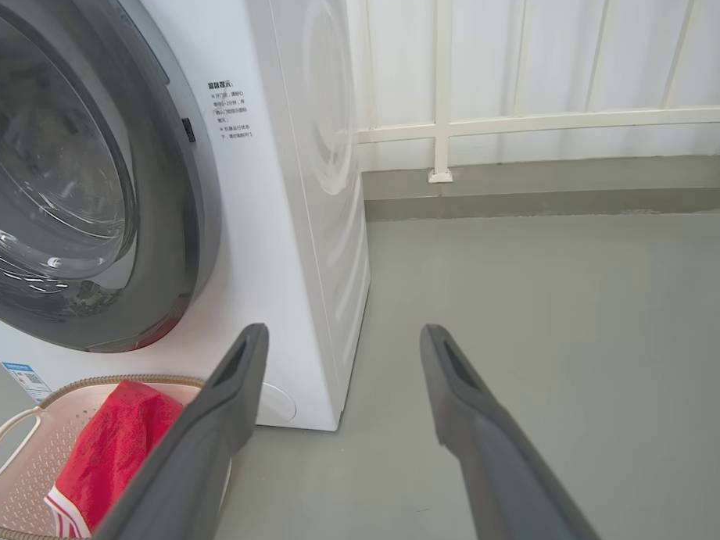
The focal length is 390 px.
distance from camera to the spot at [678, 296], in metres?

Approx. 0.734 metres

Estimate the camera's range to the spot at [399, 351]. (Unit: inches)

Approx. 27.0 inches

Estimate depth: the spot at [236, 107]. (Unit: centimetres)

Approx. 30.3 centimetres

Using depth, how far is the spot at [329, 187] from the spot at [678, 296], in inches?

Approx. 27.3 inches

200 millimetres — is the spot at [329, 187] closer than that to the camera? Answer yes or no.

No

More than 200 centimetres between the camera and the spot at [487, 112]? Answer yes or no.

No

